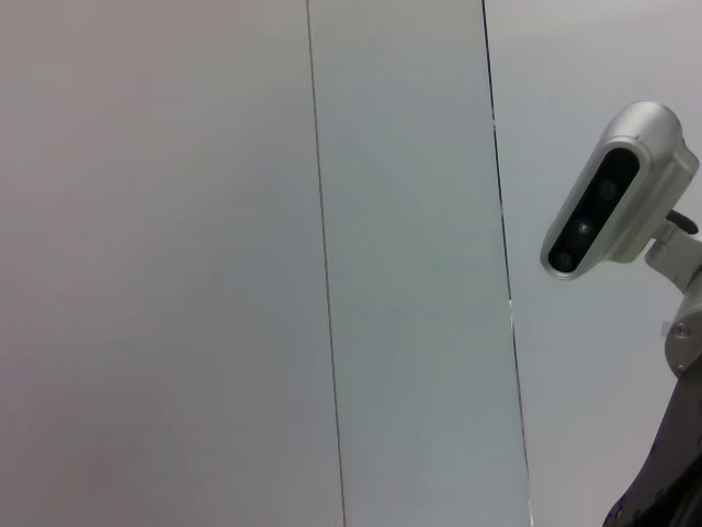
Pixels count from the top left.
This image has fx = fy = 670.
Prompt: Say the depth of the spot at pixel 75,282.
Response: 37.1 cm

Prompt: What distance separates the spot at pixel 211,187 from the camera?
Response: 46.5 cm

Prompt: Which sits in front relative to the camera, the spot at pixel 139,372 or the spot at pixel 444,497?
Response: The spot at pixel 139,372

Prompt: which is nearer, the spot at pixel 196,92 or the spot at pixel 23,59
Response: The spot at pixel 23,59

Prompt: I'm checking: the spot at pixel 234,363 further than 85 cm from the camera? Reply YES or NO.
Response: NO

